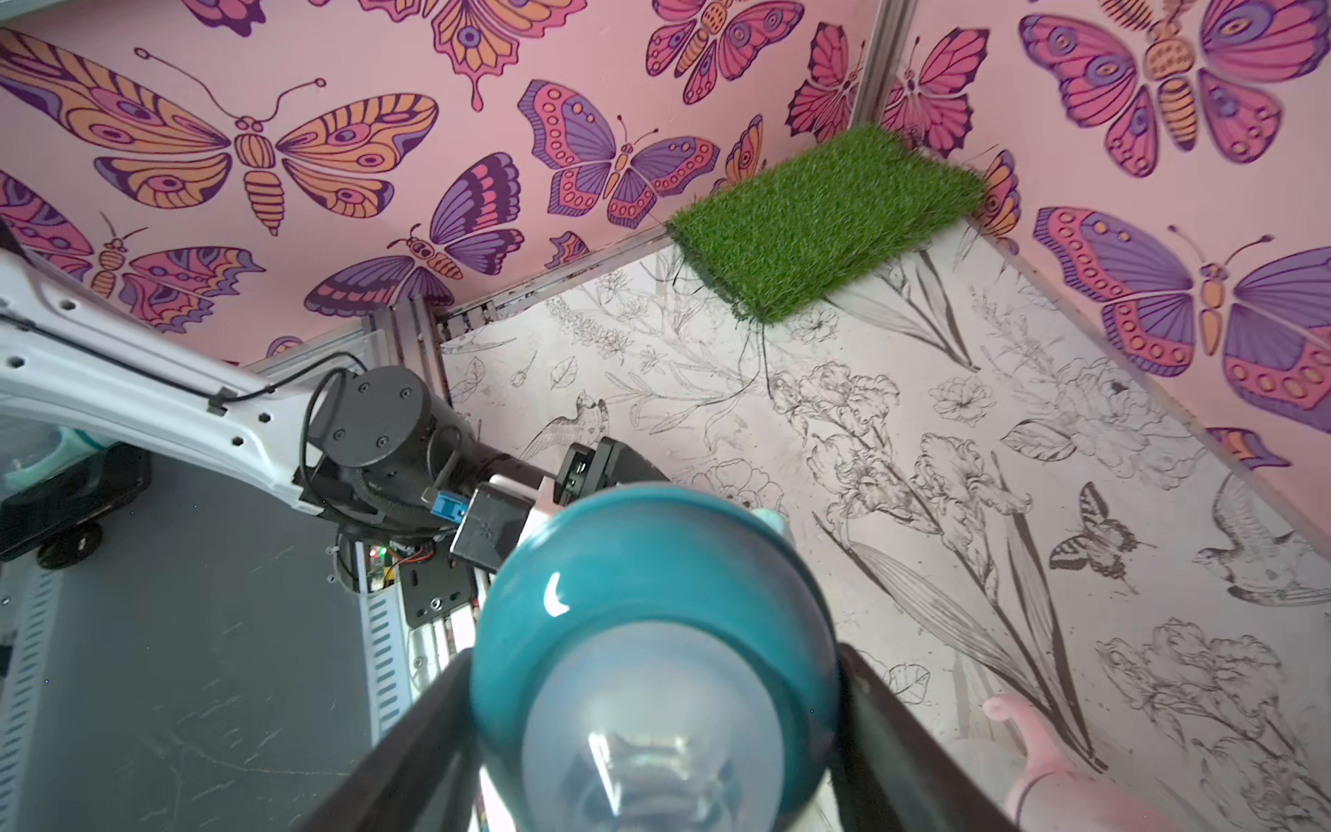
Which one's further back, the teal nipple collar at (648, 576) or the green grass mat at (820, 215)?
The green grass mat.
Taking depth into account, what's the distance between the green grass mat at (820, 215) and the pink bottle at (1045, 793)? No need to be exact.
About 55 centimeters.
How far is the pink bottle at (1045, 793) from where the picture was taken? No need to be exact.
About 26 centimeters.
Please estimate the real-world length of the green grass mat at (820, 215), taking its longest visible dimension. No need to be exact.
About 34 centimeters.
